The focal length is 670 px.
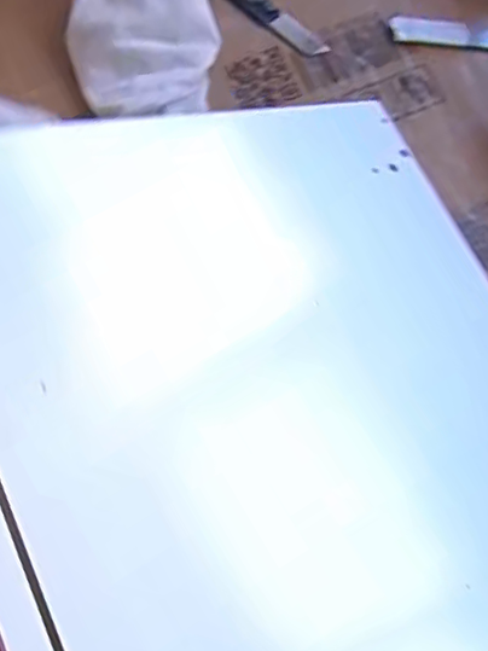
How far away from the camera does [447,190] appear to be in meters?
0.527

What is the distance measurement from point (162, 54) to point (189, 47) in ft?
0.073

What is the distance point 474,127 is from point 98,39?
12.05 inches

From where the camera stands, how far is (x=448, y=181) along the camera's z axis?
1.736 ft

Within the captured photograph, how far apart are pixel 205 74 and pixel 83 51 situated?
0.097 m

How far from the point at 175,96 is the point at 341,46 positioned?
0.147 meters

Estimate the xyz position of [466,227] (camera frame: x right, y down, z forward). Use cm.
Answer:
(17.2, -7.6, 52.1)

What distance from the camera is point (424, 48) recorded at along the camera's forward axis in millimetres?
553

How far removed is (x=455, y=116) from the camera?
21.36 inches

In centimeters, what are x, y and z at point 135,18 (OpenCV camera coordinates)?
(-8.5, -24.2, 53.3)

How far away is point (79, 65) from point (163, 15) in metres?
0.079

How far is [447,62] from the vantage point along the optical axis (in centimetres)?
55.0

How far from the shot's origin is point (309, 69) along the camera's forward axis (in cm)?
55.4

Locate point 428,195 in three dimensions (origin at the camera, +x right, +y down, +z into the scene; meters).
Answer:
(0.140, -0.100, 0.514)

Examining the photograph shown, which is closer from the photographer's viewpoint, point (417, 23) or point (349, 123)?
point (349, 123)

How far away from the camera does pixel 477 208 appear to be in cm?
52.4

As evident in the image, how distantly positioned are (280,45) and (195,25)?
7.2cm

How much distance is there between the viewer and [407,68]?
1.809 feet

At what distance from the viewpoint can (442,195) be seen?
20.72 inches
